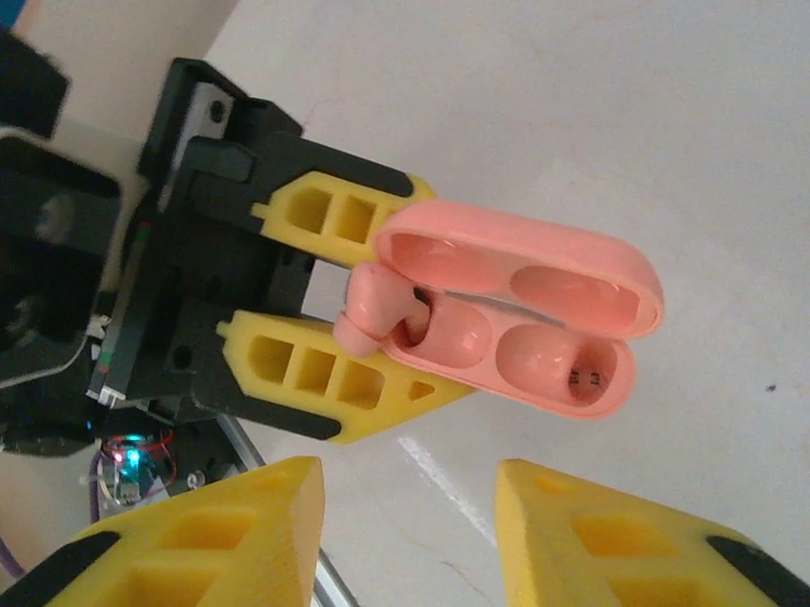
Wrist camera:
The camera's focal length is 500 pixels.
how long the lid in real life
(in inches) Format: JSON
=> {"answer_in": 2.2}
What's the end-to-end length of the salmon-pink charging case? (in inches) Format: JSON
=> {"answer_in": 2.3}
